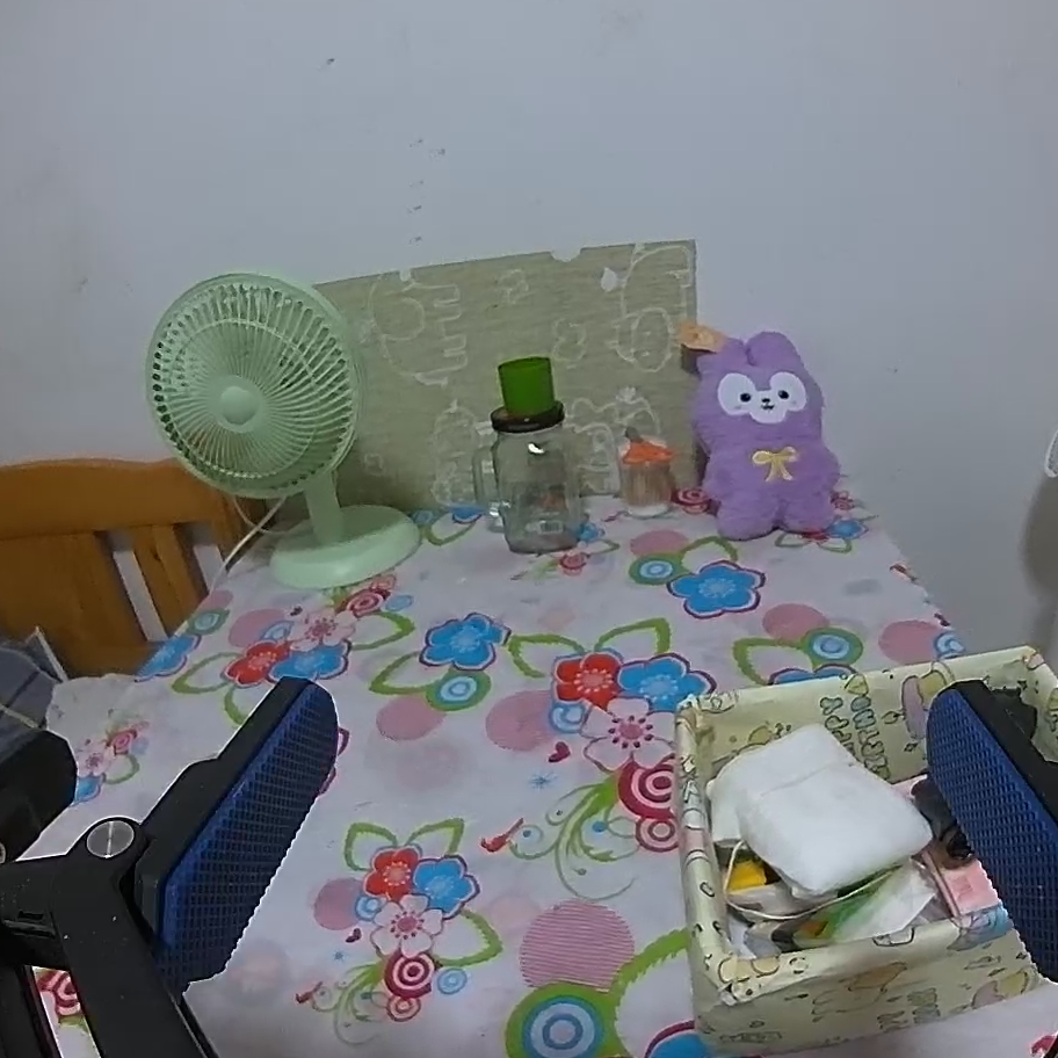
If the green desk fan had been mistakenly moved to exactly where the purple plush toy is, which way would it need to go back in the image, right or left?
left
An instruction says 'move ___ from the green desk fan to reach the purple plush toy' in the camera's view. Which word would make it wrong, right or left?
left
